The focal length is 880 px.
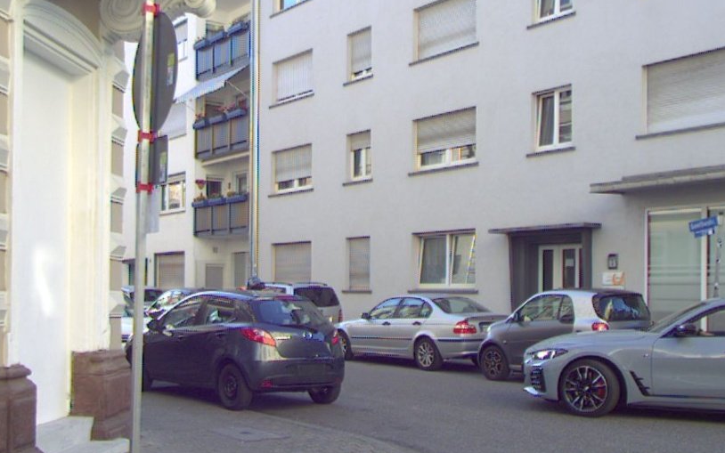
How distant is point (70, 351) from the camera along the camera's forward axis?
301 inches

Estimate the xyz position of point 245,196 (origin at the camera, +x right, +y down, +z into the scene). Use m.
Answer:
(-3.85, -0.93, 28.32)

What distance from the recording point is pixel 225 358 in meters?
10.7

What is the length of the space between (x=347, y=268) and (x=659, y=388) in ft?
47.8

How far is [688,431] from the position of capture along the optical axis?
9.42 m

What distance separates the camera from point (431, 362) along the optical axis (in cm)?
1709

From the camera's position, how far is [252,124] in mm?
28249

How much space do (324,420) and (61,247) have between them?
374cm

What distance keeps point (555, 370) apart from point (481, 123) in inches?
416

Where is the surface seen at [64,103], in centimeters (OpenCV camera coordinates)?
(-271, -107, 780)

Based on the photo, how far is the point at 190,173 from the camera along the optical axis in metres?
31.6

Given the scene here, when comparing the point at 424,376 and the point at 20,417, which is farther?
the point at 424,376

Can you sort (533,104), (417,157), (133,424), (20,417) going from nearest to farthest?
(20,417)
(133,424)
(533,104)
(417,157)

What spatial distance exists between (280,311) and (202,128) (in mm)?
20127

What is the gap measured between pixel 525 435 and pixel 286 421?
8.53 ft

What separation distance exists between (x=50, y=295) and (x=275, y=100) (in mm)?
20429

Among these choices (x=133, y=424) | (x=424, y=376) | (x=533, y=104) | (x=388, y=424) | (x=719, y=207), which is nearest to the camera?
(x=133, y=424)

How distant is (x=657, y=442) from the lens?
8.77m

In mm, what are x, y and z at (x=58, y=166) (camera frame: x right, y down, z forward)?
(-2745, -521, 7703)

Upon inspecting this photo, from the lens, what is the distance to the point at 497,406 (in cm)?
1093

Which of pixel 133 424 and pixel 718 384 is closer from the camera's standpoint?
pixel 133 424

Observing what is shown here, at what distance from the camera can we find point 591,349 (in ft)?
35.6

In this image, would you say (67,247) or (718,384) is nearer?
(67,247)
